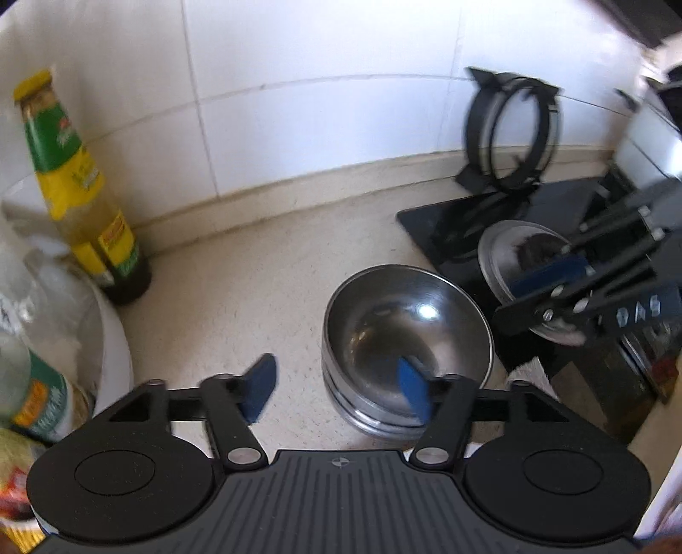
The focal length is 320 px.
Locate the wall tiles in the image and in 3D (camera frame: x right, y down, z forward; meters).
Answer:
(320, 85), at (-0.023, -0.240, 0.325)

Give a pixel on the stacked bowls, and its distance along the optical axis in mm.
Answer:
(406, 336), 241 mm

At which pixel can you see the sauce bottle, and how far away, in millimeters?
(81, 187), 202 millimeters

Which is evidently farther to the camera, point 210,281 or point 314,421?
point 210,281

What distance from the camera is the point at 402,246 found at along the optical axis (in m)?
0.35

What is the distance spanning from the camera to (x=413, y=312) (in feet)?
0.79

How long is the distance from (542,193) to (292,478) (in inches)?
22.16

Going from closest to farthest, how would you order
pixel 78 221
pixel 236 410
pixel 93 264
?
pixel 236 410
pixel 78 221
pixel 93 264

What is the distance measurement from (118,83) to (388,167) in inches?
14.60

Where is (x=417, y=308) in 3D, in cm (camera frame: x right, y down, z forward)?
(6.0, 1.7, 24.0)

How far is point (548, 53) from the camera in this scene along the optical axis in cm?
38.6

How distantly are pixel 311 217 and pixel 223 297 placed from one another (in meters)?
0.15

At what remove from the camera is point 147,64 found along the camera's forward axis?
0.21 metres

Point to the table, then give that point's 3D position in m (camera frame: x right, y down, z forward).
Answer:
[264, 277], at (-0.077, -0.009, 0.322)

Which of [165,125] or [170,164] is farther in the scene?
[170,164]

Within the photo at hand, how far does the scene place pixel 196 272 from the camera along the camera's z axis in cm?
32.5

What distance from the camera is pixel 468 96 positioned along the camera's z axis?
0.42 metres

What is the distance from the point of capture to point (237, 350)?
0.27m

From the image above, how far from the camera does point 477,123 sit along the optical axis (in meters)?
0.39

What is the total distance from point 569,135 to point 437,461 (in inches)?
35.95

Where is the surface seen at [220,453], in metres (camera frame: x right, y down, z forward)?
(-0.027, 0.037, 0.060)
